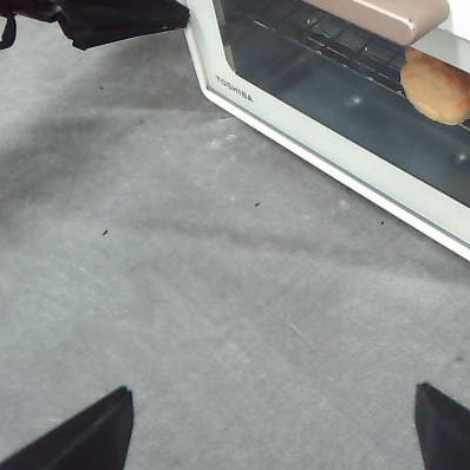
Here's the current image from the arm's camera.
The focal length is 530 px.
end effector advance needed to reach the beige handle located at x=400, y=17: 5.7 inches
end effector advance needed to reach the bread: 7.9 inches
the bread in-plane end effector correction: 3.8 inches to the right, 2.3 inches up
